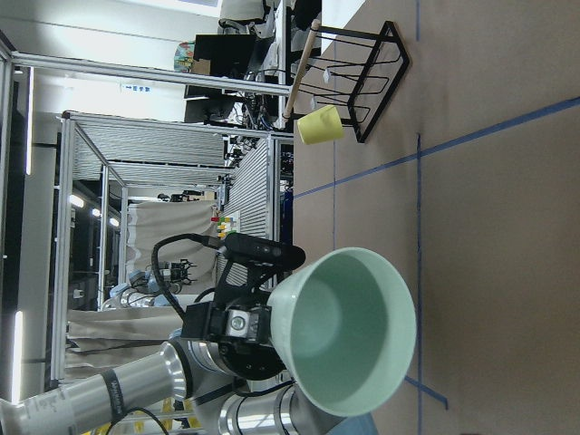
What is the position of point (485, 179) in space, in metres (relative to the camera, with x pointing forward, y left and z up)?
(0.578, -0.268, 0.050)

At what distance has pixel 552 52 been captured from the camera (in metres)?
0.476

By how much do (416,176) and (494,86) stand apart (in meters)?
0.213

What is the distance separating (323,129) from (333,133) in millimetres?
22

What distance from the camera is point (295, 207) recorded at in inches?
57.98

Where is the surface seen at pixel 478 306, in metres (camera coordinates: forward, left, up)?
(0.584, -0.262, -0.126)

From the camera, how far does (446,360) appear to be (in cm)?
64.9

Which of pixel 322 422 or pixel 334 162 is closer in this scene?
pixel 322 422

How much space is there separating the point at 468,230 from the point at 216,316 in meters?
0.425

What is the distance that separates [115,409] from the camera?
0.560 metres

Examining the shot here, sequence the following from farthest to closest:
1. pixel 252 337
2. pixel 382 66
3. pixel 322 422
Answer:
pixel 382 66
pixel 322 422
pixel 252 337

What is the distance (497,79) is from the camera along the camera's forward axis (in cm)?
55.9

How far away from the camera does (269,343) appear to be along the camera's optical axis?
1.026 ft

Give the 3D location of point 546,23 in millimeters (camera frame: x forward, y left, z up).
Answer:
(484, -297, 224)

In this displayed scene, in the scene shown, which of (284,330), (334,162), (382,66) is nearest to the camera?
(284,330)

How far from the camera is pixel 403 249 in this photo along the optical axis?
777 mm

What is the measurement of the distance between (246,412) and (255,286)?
16.7cm

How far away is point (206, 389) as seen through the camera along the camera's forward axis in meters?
0.556

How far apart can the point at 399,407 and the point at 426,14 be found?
705 mm

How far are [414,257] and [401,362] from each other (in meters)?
0.499

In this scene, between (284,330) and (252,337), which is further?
(252,337)

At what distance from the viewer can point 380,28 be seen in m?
0.891

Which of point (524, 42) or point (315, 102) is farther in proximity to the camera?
point (315, 102)
